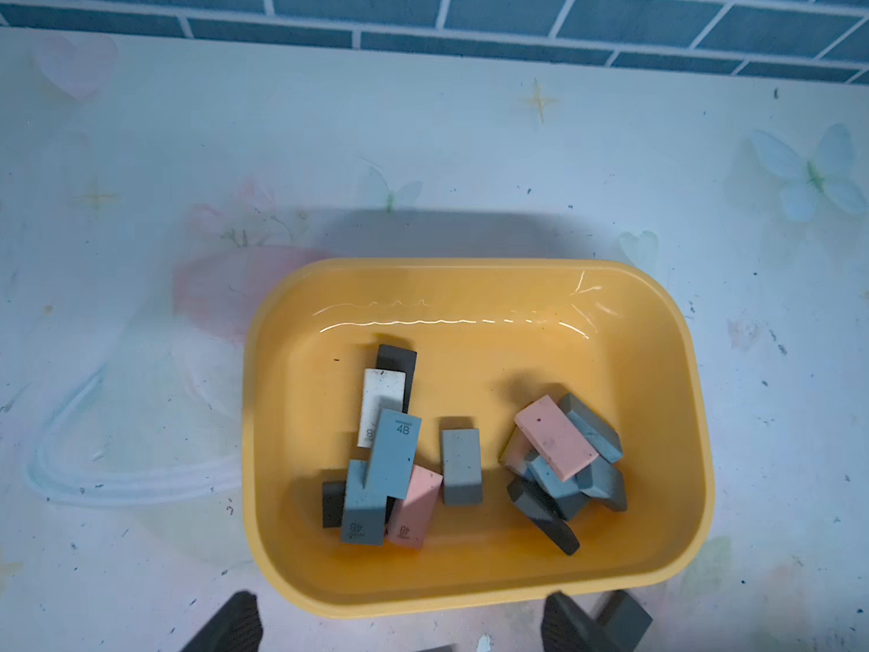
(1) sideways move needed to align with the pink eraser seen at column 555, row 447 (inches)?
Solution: 3 inches to the right.
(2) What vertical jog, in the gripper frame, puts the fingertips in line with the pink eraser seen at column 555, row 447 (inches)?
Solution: It's 2 inches down in the gripper's frame.
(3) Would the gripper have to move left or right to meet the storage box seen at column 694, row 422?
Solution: Right.
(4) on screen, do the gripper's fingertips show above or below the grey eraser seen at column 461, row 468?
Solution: The gripper's fingertips appear below the grey eraser seen at column 461, row 468 in the camera image.
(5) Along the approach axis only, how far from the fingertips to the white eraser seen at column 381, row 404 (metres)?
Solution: 0.13 metres.
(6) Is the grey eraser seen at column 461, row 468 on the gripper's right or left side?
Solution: Right.
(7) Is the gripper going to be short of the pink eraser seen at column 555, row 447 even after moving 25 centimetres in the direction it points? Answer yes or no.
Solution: No.
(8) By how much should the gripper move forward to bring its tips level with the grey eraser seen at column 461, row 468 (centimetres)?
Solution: 13 centimetres.
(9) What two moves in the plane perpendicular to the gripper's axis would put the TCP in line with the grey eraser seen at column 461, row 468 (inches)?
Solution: 1 inch to the right / 3 inches down.
